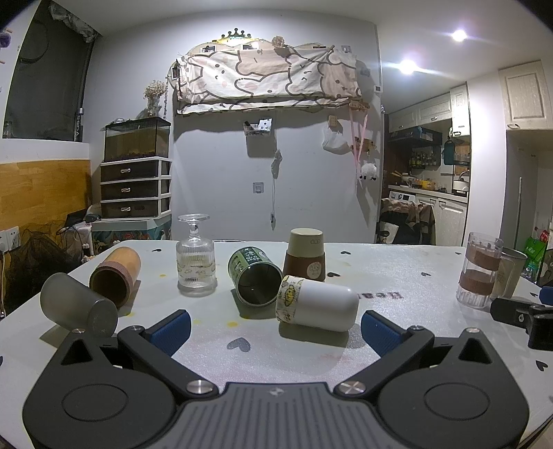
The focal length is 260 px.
Which has the lower depth value, the white cup at (317, 304) or the beige-and-brown cup at (305, 254)?
The white cup.
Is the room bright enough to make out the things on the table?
Yes, the room is well lit and the things on the table are easy to make out.
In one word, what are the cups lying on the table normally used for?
Drinking
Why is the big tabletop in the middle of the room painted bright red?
The tabletop isn't red; it's white.
